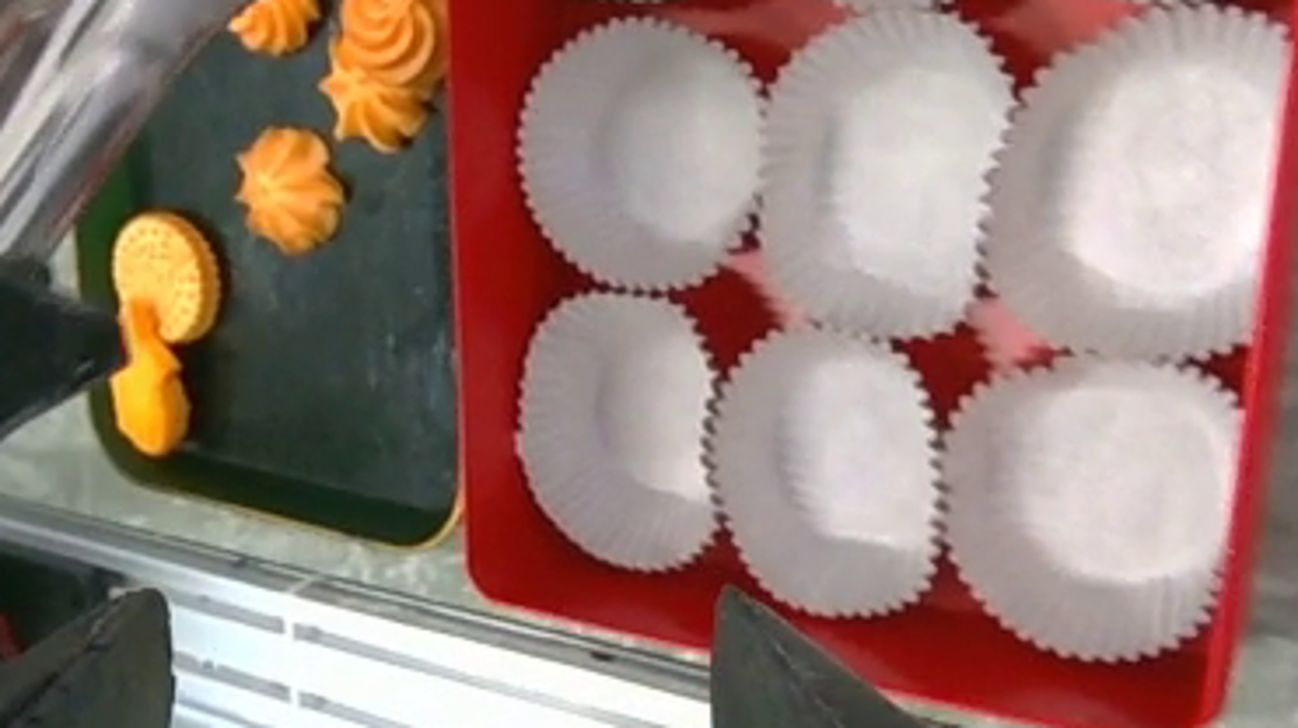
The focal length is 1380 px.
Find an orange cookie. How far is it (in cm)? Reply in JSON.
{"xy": [295, 201], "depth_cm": 46.7}
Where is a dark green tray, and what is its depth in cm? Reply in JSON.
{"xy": [320, 386], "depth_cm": 49.6}
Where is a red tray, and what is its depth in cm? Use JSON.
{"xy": [939, 656], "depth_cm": 35.7}
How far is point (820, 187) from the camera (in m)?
0.358
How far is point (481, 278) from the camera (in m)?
0.388
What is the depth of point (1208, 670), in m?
0.319
